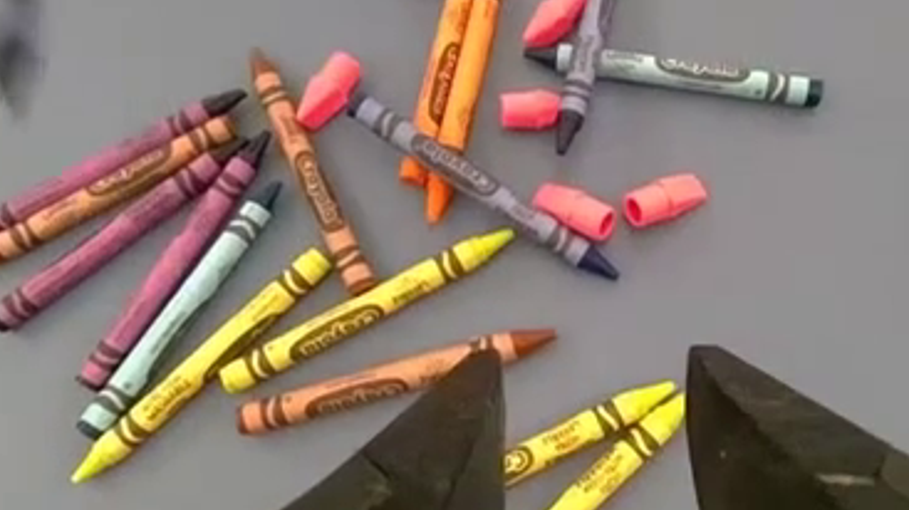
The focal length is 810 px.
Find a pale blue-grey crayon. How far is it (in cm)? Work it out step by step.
Location: (216, 263)
Edge pixels: (88, 434), (279, 182)
Size in the image = sqrt((279 - 88)^2 + (434 - 182)^2) = 316 px
True size: about 8.9 cm
Distance = focal length * true size / size in the image = 810 * 8.9 / 316 = 22.8 cm
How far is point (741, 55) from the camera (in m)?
0.256
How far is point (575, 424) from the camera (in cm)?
21.7
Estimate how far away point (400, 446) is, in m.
0.078
